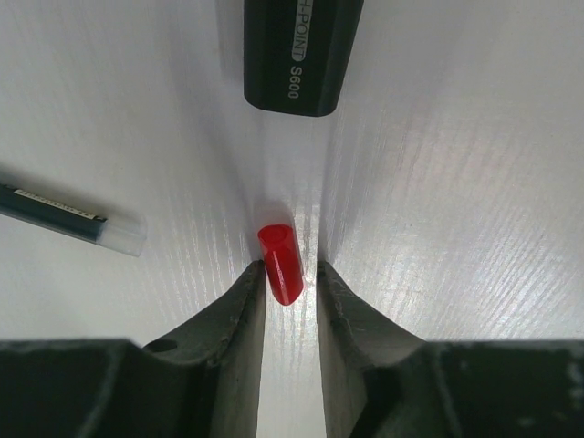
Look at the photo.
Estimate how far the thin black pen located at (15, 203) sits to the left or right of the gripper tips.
Looks like 8.9 cm left.
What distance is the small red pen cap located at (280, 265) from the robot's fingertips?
About 1.3 cm straight-line.
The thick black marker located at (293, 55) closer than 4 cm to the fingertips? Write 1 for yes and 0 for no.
0
